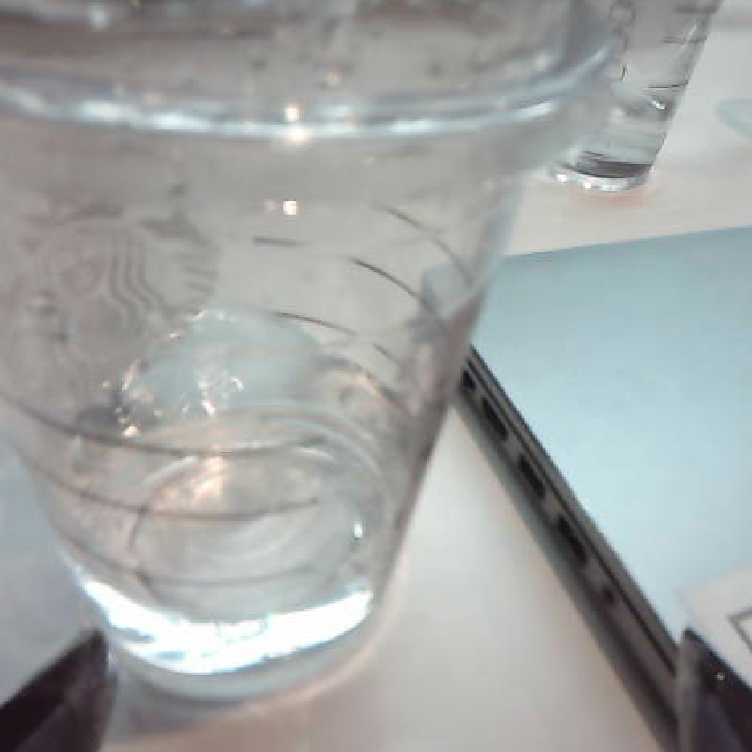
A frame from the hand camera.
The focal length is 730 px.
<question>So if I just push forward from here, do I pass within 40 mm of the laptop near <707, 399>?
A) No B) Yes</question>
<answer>A) No</answer>
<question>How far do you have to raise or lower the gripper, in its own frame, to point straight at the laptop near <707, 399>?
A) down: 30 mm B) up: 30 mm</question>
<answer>A) down: 30 mm</answer>
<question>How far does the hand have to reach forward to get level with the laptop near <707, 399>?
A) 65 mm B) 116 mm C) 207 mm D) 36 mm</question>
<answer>B) 116 mm</answer>
